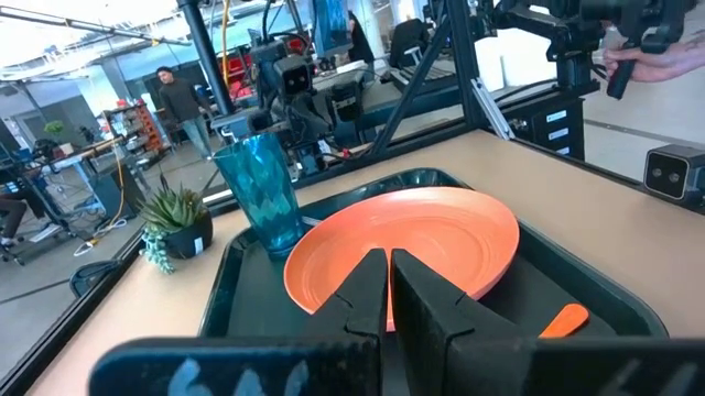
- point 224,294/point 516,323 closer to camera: point 516,323
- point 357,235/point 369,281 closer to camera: point 369,281
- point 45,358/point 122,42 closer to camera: point 45,358
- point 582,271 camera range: 298 mm
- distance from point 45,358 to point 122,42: 5535 mm
